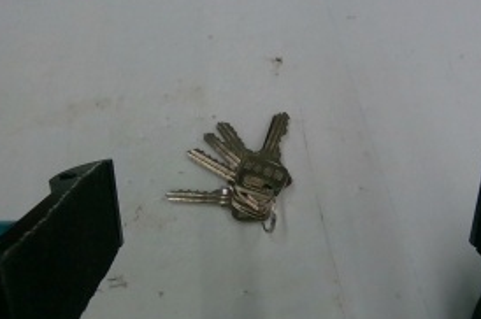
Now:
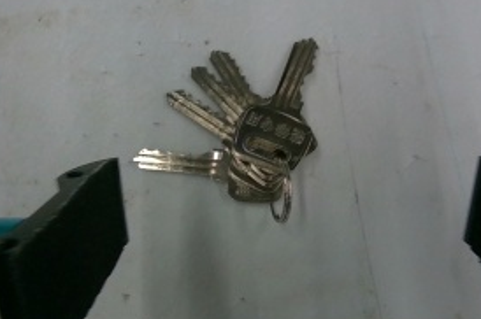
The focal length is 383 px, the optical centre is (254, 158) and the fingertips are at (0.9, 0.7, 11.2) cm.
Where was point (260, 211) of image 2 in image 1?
[255, 228]
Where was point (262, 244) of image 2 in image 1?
[258, 251]
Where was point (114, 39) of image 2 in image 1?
[150, 116]
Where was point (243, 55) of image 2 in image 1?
[239, 124]
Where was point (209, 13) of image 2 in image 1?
[215, 97]
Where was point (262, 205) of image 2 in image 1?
[256, 224]
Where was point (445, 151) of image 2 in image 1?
[380, 183]
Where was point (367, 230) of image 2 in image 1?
[331, 238]
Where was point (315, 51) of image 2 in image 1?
[287, 120]
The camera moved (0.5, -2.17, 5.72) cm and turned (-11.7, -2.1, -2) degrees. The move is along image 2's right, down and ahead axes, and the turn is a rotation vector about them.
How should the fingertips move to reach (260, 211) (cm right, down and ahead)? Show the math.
Same point in image 1: (255, 228)
Lens distortion: small
With the camera's turn undone = (255, 228) rotated by (11.7, 2.1, 2) degrees = (268, 149)
Disparity in y = 149 - 211 = -62 px
Pixels from centre = 149 - 158 = -9 px
Depth = (focal length * move down - pixels from centre * move ahead) / disparity = (383 * (-2.17) - (-9) * 5.72) / (-62) = (-831.11 - (-51.48)) / (-62) = -779.63 / (-62) = 12.6 cm
Right of the camera = (x - centre x) * depth / focal length = (260 - 254) * 12.6 / 383 = 0.2 cm
Down from the camera = (y - centre y) * depth / focal length = (211 - 158) * 12.6 / 383 = 1.7 cm
Offset = (right, down, depth) - fingertips = (0.2, 1.7, 12.6) - (0.9, 0.7, 11.2) = (-0.7, 1.0, 1.4) cm
Is that point where the fingertips would close? maybe
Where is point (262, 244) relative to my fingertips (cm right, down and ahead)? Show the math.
Same point in image 1: (258, 251)
Lens distortion: small
With the camera's turn undone = (258, 251) rotated by (11.7, 2.1, 2) degrees = (270, 171)
Disparity in y = 171 - 244 = -73 px
Pixels from centre = 171 - 158 = 13 px
Depth = (focal length * move down - pixels from centre * move ahead) / disparity = (383 * (-2.17) - 13 * 5.72) / (-73) = (-831.11 - 74.36) / (-73) = -905.47 / (-73) = 12.4 cm
Right of the camera = (x - centre x) * depth / focal length = (262 - 254) * 12.4 / 383 = 0.3 cm
Down from the camera = (y - centre y) * depth / focal length = (244 - 158) * 12.4 / 383 = 2.8 cm
Offset = (right, down, depth) - fingertips = (0.3, 2.8, 12.4) - (0.9, 0.7, 11.2) = (-0.6, 2.1, 1.2) cm
Is that point where the fingertips would close? no
